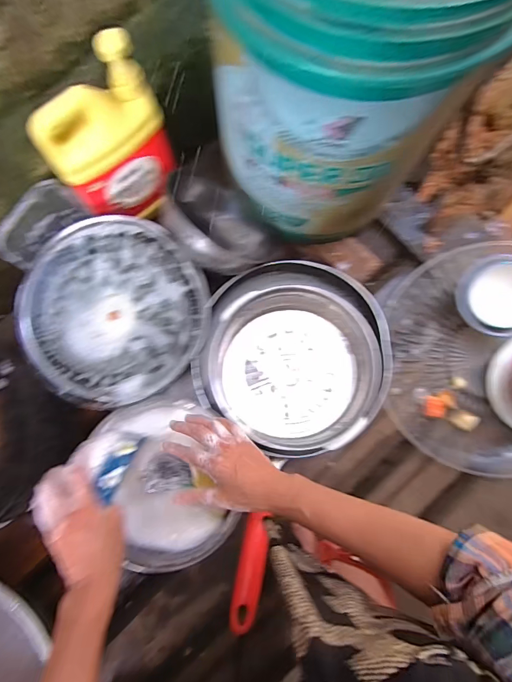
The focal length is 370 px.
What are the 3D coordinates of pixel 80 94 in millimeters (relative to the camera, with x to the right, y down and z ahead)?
(-202, -280, 443)

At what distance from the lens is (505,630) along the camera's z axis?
0.223 m

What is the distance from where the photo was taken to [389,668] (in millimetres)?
165

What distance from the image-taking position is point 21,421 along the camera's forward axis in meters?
0.424

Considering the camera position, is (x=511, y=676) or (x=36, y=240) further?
(x=36, y=240)

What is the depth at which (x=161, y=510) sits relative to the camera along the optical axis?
510 mm

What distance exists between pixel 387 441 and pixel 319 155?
0.404 m

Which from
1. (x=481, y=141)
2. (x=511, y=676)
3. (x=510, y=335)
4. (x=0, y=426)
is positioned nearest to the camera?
(x=511, y=676)

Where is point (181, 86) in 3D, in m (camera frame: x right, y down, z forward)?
(-0.109, -0.364, 0.565)

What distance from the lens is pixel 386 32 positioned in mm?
292

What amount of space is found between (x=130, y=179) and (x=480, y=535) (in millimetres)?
565

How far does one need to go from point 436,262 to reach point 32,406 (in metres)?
0.606

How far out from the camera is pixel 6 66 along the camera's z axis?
0.461 metres

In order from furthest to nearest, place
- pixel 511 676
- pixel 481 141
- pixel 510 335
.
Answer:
pixel 481 141 → pixel 510 335 → pixel 511 676

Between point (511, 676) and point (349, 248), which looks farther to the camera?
point (349, 248)

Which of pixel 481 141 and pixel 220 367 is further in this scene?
pixel 481 141

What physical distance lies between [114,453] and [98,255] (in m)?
0.290

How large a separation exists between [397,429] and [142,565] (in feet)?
1.342

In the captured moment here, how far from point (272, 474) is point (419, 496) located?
29.3 centimetres

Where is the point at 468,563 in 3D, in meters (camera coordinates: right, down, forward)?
(0.158, 0.166, 0.272)

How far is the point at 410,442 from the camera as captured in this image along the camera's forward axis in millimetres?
565

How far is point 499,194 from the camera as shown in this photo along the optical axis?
1757 mm

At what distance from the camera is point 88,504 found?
37.1 cm
